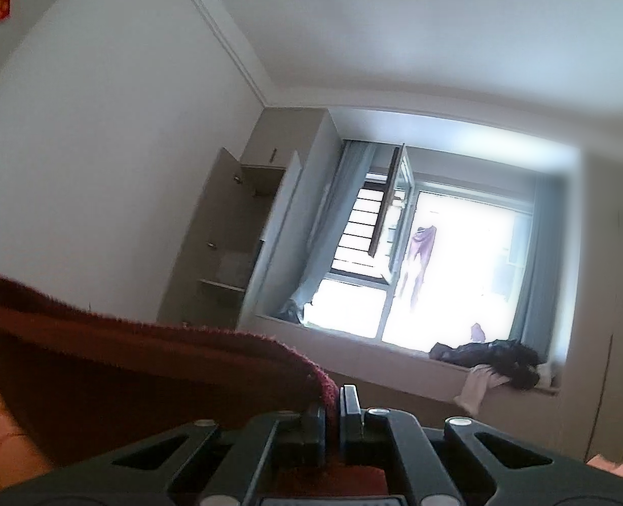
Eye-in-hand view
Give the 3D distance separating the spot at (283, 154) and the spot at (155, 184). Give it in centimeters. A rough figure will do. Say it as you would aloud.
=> ninety-four centimetres
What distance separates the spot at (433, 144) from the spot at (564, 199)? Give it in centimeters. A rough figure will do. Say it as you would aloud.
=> one hundred four centimetres
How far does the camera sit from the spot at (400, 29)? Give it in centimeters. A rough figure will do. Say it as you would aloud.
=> one hundred ninety centimetres
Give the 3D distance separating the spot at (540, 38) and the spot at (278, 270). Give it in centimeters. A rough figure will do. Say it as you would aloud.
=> two hundred eleven centimetres
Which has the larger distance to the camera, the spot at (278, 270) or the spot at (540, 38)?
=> the spot at (278, 270)
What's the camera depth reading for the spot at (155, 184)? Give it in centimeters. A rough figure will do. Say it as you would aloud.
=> one hundred ninety-eight centimetres
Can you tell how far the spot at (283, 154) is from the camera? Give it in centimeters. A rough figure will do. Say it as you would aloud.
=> two hundred fifty-six centimetres
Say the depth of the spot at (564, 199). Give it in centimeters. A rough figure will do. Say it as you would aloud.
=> two hundred twenty-three centimetres
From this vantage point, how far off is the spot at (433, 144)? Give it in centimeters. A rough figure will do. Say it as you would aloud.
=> two hundred sixty-one centimetres
